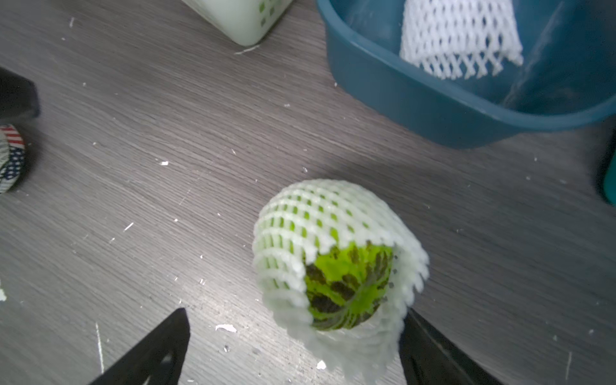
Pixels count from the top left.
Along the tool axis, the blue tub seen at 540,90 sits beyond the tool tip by 9.2 cm.
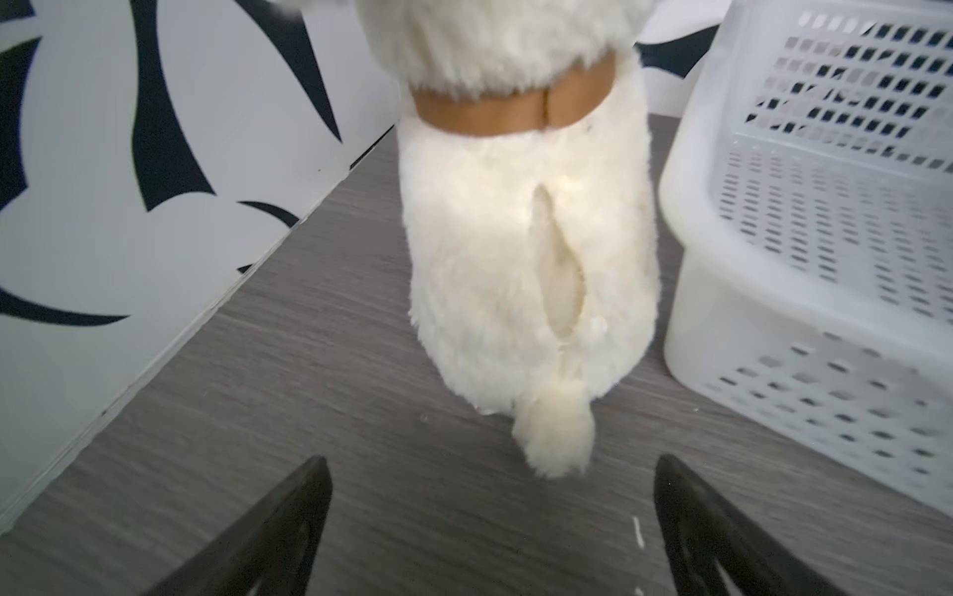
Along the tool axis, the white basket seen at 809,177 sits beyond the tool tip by 22.6 cm.
